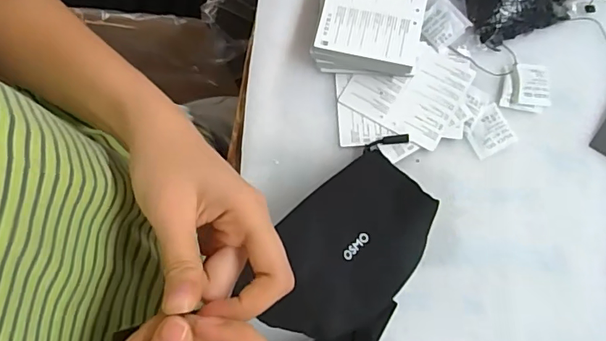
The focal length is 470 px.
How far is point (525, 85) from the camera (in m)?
0.431
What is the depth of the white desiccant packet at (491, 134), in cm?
42.9
